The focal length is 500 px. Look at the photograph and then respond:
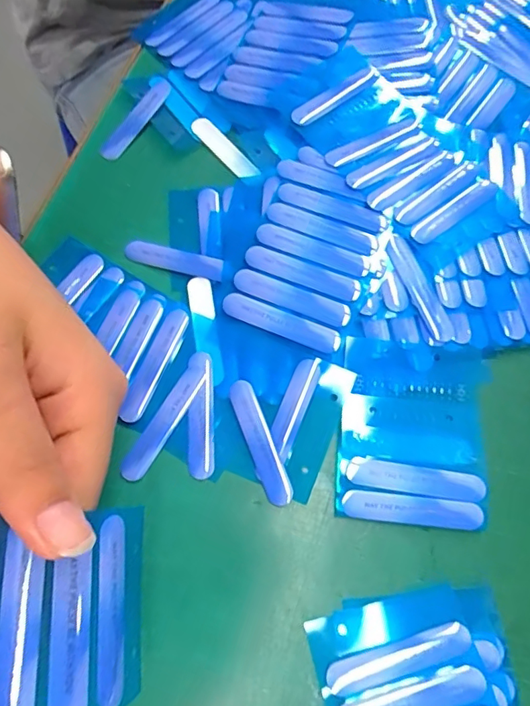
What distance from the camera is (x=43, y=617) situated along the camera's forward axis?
13.2cm

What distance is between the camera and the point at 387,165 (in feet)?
0.770

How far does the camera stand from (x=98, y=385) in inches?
5.90

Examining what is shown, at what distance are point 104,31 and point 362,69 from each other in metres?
0.391

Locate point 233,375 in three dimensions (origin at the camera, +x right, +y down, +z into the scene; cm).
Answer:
(-1.3, 0.9, 21.0)

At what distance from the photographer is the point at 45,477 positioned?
0.128 meters

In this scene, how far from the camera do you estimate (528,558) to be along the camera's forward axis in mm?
187

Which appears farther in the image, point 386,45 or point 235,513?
point 386,45

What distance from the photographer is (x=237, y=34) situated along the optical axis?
10.95 inches

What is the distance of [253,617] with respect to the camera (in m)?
0.178

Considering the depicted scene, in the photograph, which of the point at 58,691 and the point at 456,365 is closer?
the point at 58,691

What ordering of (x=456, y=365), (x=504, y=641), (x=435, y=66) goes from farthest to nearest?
1. (x=435, y=66)
2. (x=456, y=365)
3. (x=504, y=641)

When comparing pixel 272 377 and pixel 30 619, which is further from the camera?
pixel 272 377

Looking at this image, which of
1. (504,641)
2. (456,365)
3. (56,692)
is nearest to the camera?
(56,692)

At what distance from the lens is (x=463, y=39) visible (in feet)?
0.915

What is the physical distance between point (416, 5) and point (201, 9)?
0.386 ft

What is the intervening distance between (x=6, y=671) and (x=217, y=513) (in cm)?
8.2

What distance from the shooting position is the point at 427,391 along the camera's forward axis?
0.206 m

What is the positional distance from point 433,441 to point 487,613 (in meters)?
0.063

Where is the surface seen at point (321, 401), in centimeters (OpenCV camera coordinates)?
(2.3, 2.0, 20.4)

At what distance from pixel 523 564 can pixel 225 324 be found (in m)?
0.148

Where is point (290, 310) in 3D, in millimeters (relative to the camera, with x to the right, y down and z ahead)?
(11, -18, 213)

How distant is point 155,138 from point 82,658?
0.228 metres
